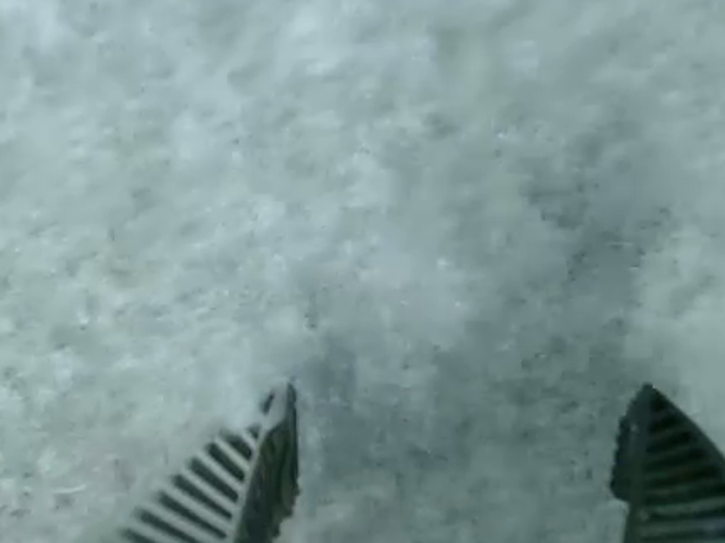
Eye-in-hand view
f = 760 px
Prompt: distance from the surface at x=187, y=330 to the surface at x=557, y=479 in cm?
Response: 8.7 cm

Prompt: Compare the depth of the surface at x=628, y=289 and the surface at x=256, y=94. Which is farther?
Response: the surface at x=628, y=289

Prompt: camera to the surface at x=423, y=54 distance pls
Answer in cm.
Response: 13.8 cm

